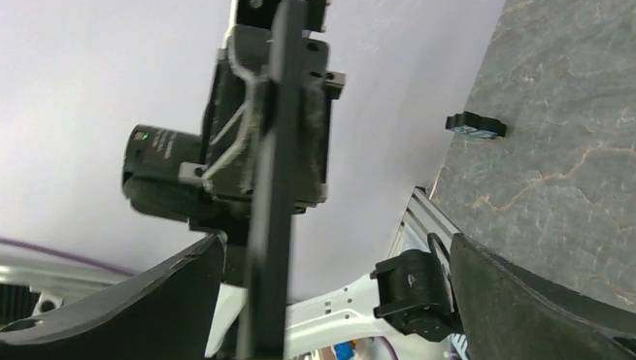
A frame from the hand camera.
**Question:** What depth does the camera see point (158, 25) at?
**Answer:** Around 24.4 inches.

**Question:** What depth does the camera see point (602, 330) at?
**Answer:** Around 2.5 inches.

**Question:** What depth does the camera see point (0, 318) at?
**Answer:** Around 28.5 inches.

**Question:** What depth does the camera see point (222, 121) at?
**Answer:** Around 9.0 inches.

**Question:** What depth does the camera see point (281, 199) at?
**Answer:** Around 5.5 inches.

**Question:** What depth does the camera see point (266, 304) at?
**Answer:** Around 4.8 inches.

